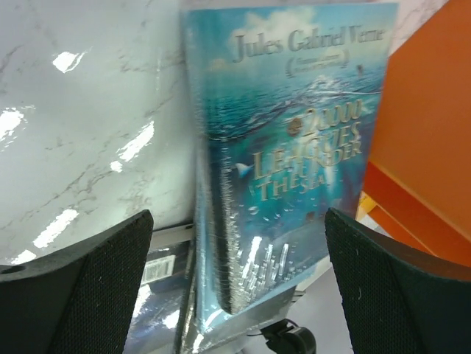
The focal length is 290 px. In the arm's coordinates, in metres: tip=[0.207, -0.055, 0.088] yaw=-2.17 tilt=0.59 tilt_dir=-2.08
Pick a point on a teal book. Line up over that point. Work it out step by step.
Teal book: at (287, 79)
Spot straight below the gripper: (193, 161)
Gap right in the image: about 0.064 m
Gap up in the image: about 0.038 m
Image right, in the arm's axes = (cos(yaw), sin(yaw)) = (cos(-2.17), sin(-2.17)) = (-0.564, -0.826)
Image up, in the arm's axes = (-sin(yaw), cos(yaw)) = (0.826, -0.564)
Move = gap right * image right + gap up * image up = 0.064 * (-0.564, -0.826) + 0.038 * (0.826, -0.564) = (-0.005, -0.074) m
New position = tip + move = (0.207, -0.055) + (-0.005, -0.074) = (0.202, -0.129) m
Distance to move = sqrt((-0.005)^2 + (-0.074)^2) = 0.074 m
Lined up before the move (within 0.02 m)? 0.074 >= 0.02, so no
